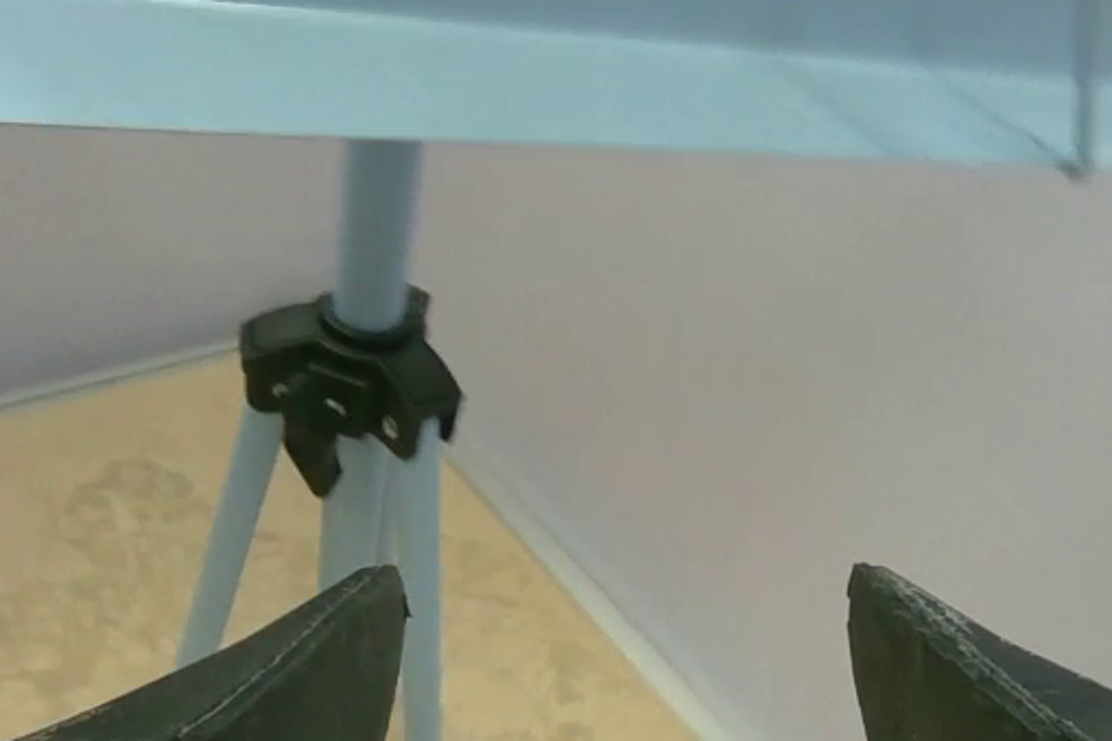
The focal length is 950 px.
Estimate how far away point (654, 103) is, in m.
0.178
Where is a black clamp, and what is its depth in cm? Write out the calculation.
Location: (352, 383)
Edges: (272, 412), (436, 354)
Apparent span = √((436 − 272)² + (412 − 354)²) = 174 px
Physical span ≈ 4.8 cm
Distance = focal length × physical span ÷ apparent span = 950 × 4.8 ÷ 174 = 26.2 cm
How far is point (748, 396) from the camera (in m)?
0.522
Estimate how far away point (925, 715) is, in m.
0.113
